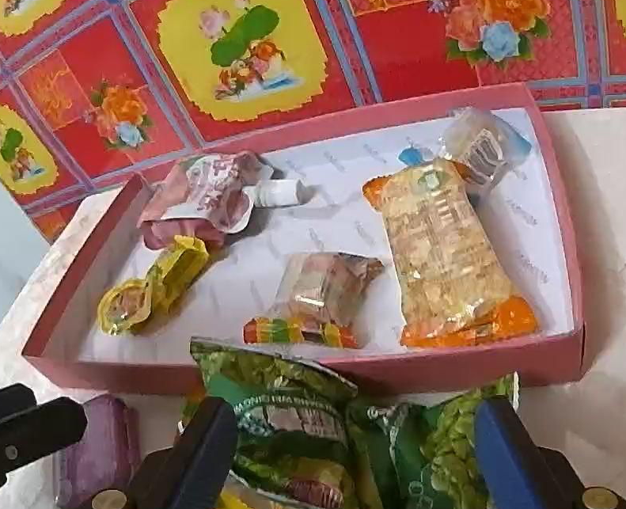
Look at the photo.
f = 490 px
what's the real distance the spot at pixel (244,105) to the spot at pixel (257,235)
Answer in cm.
=> About 11.3 cm.
what's the real distance the spot at pixel (13,233) to the spot at pixel (229,43)
Answer in cm.
=> About 45.7 cm.
what's the real distance the spot at pixel (491,92) to the spot at pixel (614,481)
Answer in cm.
=> About 21.0 cm.
